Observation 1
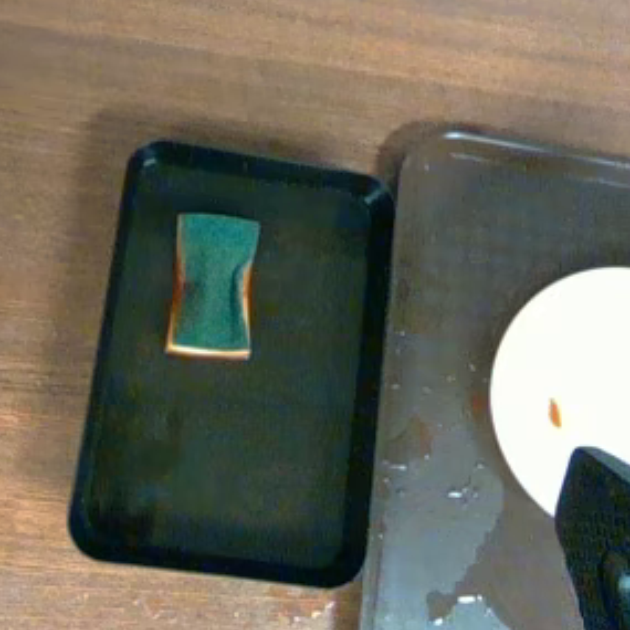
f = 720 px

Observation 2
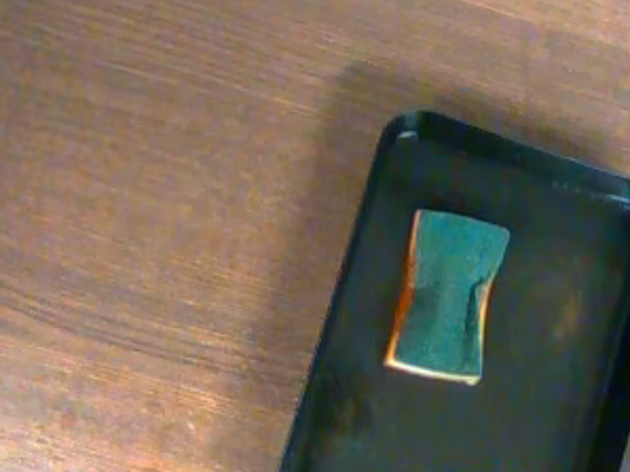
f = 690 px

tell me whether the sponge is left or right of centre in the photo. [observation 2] Right
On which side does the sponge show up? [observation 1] Left
